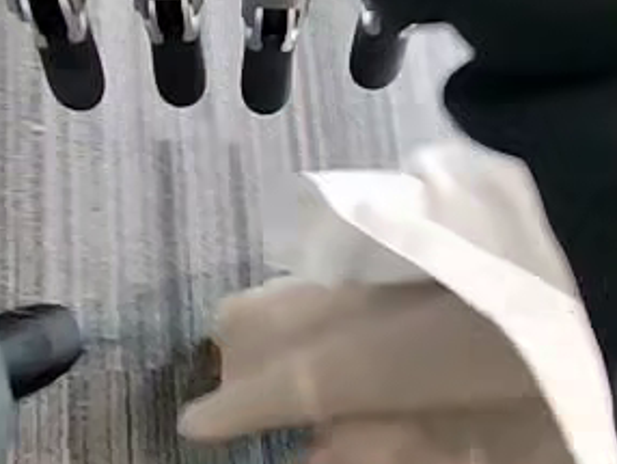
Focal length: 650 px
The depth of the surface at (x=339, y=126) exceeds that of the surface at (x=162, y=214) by 0.091 m.
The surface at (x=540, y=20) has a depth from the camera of 0.062 m.
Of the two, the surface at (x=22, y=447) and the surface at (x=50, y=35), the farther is the surface at (x=22, y=447).
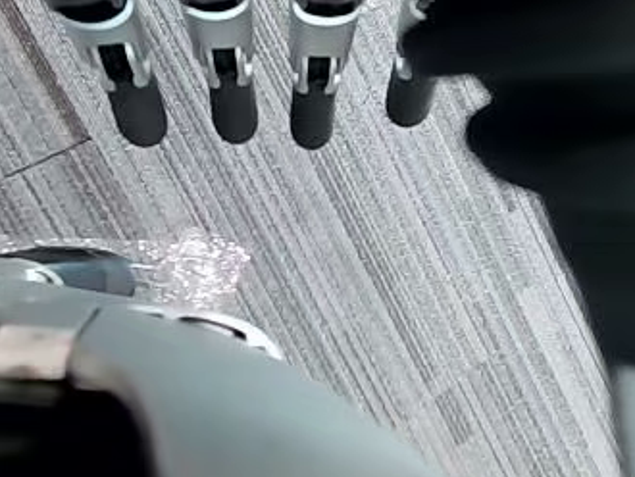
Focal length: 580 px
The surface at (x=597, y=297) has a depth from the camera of 0.082 m.
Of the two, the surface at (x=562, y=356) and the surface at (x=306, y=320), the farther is the surface at (x=562, y=356).
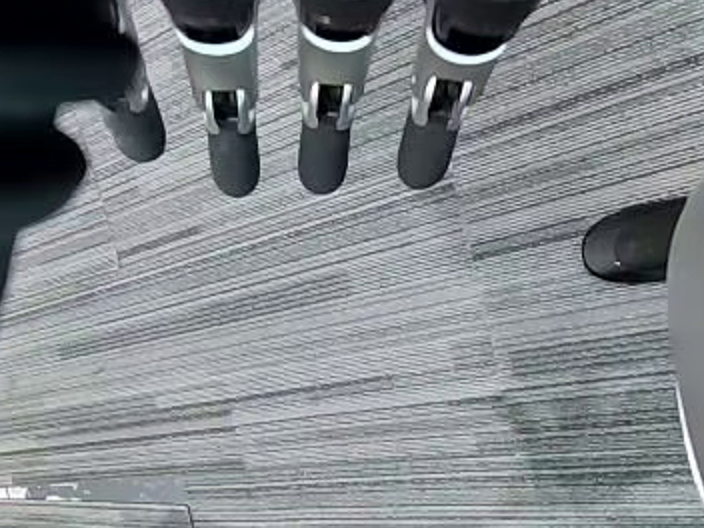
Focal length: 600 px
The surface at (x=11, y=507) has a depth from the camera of 0.962 m.
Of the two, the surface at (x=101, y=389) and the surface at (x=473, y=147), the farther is the surface at (x=101, y=389).
